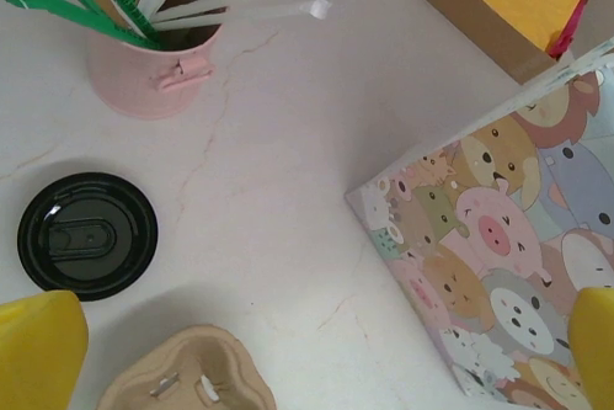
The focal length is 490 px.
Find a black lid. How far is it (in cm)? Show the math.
Location: (86, 239)
Edge pixels: (23, 216), (153, 254)
Apparent size = sqrt((153 - 23)^2 + (254 - 216)^2) = 135 px
True size: about 8.9 cm
Depth = focal length * true size / apparent size = 490 * 8.9 / 135 = 32.3 cm
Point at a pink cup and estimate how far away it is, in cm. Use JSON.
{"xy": [140, 83], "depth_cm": 34.1}
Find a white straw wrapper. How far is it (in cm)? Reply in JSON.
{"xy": [315, 6], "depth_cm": 27.7}
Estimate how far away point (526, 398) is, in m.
0.36
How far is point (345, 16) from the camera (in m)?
0.52
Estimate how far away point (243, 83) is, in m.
0.45
